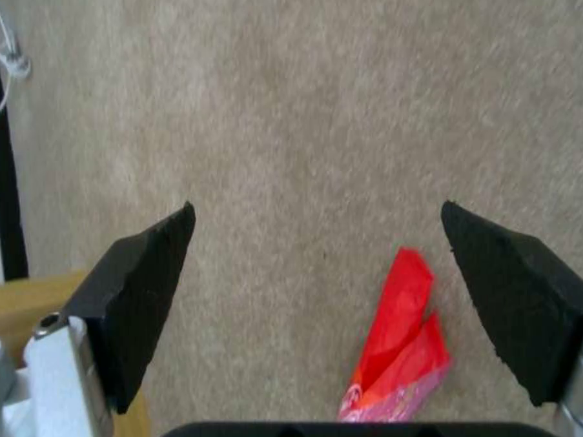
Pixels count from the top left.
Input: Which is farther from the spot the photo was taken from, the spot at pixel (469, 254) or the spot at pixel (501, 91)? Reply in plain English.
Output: Probably the spot at pixel (501, 91).
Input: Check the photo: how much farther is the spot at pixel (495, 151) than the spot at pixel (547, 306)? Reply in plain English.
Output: About 14.8 centimeters further away.
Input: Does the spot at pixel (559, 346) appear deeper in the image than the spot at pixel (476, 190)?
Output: No.
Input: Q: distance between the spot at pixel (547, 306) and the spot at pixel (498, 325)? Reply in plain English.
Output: Close to 2.0 centimeters.
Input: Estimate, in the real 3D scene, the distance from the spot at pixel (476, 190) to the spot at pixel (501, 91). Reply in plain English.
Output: roughly 5.5 centimeters
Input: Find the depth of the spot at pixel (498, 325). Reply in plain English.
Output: The camera is 9.4 centimeters from the spot at pixel (498, 325).
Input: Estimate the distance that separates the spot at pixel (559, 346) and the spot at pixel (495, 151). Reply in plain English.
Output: It comes to 18.3 centimeters.
